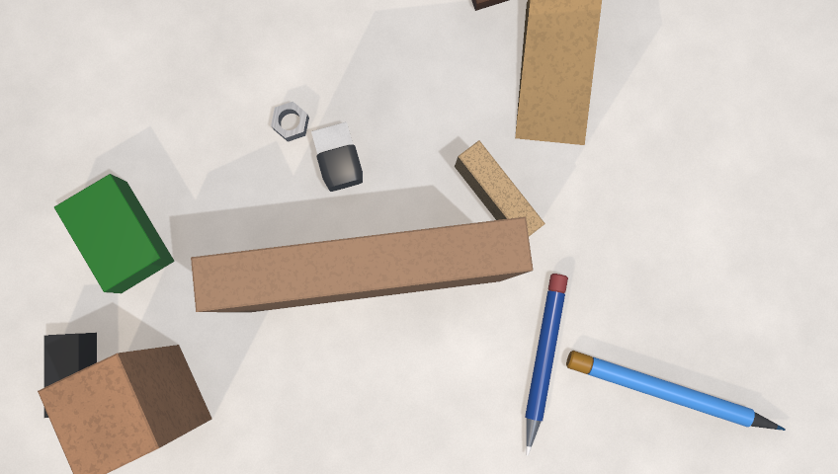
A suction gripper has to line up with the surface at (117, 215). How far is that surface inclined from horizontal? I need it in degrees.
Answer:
0
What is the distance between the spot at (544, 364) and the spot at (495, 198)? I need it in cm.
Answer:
9.8
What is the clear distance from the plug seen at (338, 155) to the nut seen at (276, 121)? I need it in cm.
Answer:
0.5
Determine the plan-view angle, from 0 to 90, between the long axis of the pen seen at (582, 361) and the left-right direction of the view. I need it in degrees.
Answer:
18
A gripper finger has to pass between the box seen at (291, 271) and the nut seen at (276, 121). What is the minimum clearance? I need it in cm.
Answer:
7.4
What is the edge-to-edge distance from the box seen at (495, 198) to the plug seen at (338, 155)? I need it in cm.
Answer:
5.4
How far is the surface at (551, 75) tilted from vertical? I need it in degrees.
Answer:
78
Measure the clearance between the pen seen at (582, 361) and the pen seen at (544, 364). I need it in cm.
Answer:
0.8
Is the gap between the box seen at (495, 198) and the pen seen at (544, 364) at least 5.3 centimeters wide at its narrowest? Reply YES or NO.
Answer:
NO
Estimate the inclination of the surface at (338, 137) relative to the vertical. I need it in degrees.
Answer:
90
